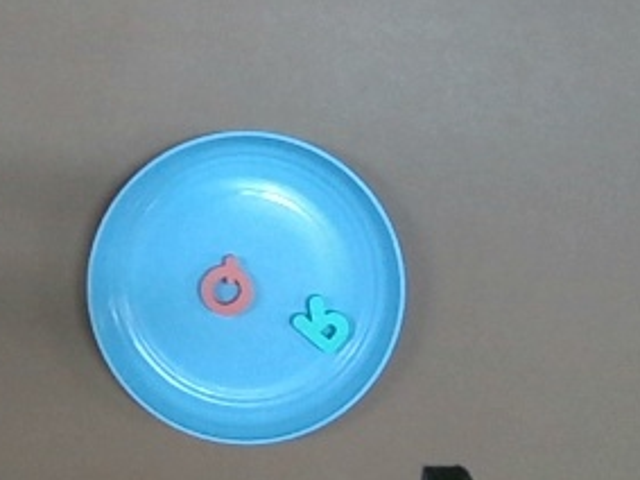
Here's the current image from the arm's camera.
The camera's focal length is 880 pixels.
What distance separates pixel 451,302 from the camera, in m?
0.582 metres from the camera.
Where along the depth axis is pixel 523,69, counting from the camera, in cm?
Approximately 56.3 centimetres.
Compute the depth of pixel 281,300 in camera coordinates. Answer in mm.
Its depth is about 567 millimetres.
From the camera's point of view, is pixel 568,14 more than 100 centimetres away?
no
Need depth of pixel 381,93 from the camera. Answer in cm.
That's 55.8 centimetres.
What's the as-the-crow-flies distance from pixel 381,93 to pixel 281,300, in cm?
Roughly 14.6 centimetres in a straight line.
